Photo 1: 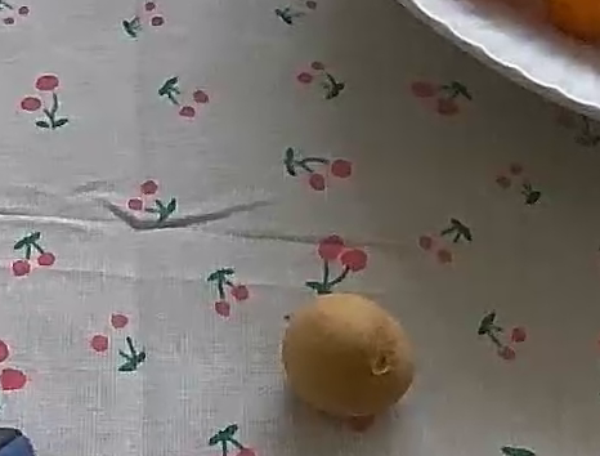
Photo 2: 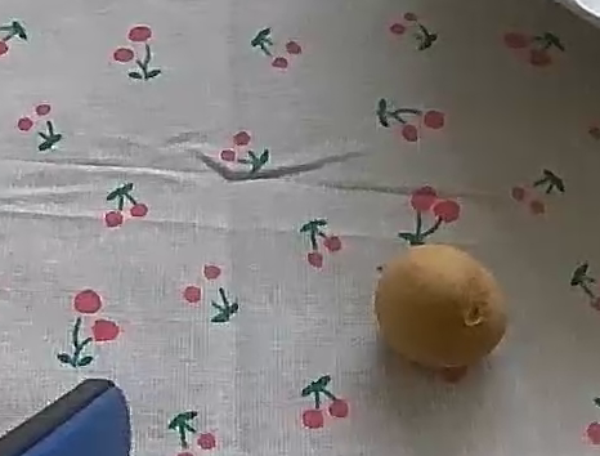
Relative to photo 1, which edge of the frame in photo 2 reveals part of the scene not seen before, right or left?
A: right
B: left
B: left

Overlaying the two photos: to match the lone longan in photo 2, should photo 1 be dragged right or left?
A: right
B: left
A: right

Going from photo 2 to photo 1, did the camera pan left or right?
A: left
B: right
B: right

